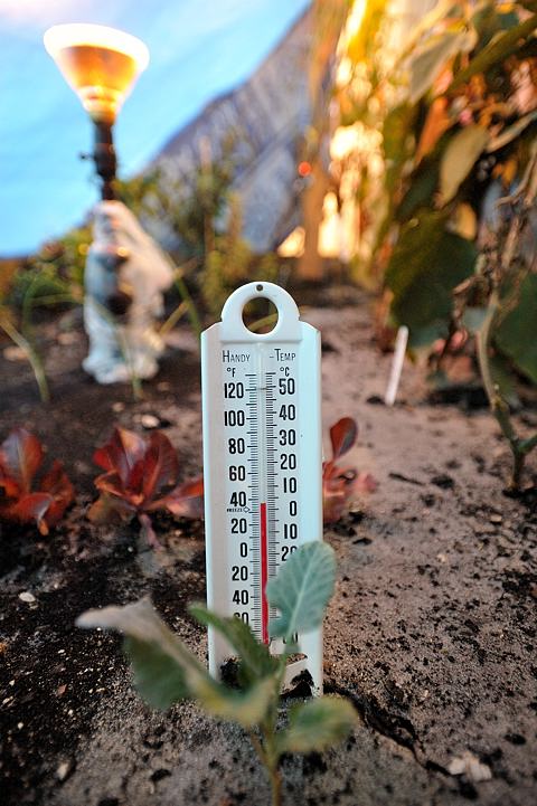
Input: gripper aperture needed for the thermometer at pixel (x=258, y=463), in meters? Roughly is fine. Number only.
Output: 0.05
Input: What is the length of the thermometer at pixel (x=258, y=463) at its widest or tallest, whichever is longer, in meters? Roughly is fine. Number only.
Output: 0.18
